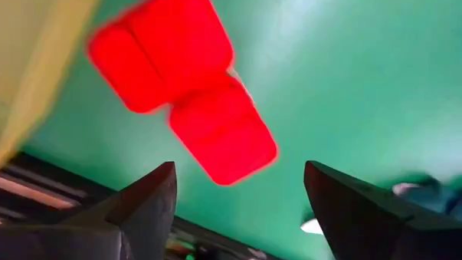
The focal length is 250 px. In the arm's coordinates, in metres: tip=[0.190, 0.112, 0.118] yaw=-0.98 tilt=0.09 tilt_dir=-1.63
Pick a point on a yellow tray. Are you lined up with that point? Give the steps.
Yellow tray: at (18, 67)
Spot straight below the gripper: (232, 135)
Offset right in the image ≈ -0.160 m
Offset up in the image ≈ 0.029 m
Image right, in the arm's axes = (cos(yaw), sin(yaw)) = (cos(-0.98), sin(-0.98)) = (0.557, -0.830)
Image up, in the arm's axes = (-sin(yaw), cos(yaw)) = (0.830, 0.557)
Move = offset right × image right + offset up × image up = -0.160 × (0.557, -0.830) + 0.029 × (0.830, 0.557) = (-0.065, 0.149) m
Target = tip + move = (0.190, 0.112) + (-0.065, 0.149) = (0.125, 0.261) m
Length of the move = √((-0.065)² + 0.149²) = 0.163 m
Lined up (within 0.02 m)? 0.163 ≥ 0.02, so no
